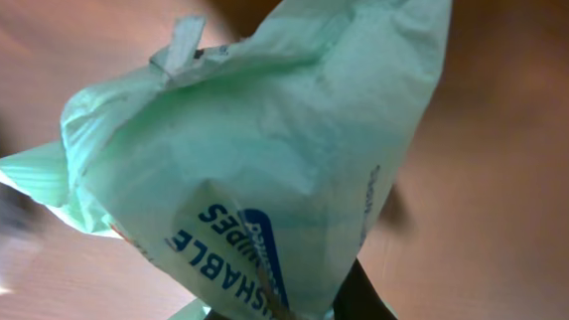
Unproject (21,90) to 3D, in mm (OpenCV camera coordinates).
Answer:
(-86, -23, 104)

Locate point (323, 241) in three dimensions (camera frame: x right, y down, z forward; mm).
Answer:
(8, 17, 66)

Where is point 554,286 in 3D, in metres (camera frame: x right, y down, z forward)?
(0.120, 0.056, 0.143)

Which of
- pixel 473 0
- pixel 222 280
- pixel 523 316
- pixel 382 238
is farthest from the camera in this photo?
pixel 523 316

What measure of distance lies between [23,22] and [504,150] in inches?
6.16

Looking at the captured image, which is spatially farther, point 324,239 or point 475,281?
point 475,281

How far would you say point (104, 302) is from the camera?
162mm

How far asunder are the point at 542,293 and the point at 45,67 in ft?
0.71

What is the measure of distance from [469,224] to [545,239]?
33 millimetres

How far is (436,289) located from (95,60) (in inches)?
6.42

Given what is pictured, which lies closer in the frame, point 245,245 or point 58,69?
point 245,245

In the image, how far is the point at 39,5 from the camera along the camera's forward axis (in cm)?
9.0

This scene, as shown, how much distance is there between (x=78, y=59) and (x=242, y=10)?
53mm

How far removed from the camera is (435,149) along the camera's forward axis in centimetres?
10.9

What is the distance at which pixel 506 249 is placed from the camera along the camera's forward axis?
13.2 centimetres

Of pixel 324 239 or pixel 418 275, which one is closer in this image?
pixel 324 239

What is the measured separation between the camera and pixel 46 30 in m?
0.09

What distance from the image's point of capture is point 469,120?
103 millimetres

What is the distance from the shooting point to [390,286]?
0.15 m

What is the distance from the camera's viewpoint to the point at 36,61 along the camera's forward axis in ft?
0.32

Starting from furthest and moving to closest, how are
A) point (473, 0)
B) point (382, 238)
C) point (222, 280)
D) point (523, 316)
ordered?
point (523, 316) > point (382, 238) > point (473, 0) > point (222, 280)

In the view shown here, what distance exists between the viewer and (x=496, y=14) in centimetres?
8.7

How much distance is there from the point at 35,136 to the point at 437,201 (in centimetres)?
14.8
